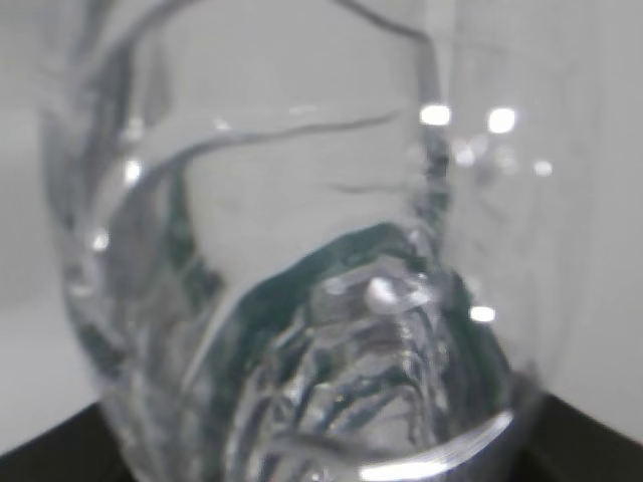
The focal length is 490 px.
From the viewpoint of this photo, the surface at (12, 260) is 8.0 in away.
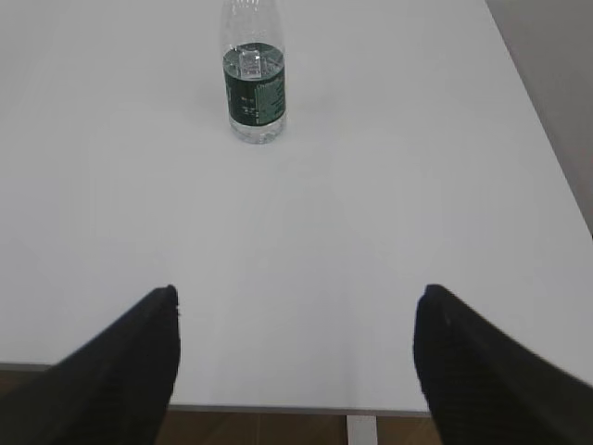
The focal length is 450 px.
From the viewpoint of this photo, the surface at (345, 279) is 14.7 in away.
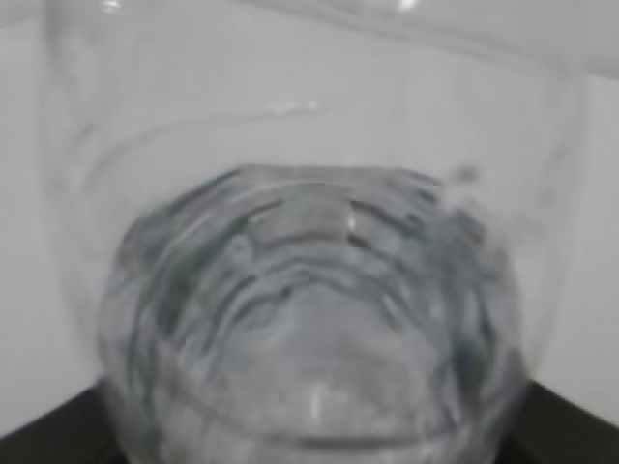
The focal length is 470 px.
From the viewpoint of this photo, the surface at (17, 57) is 13.0 in away.
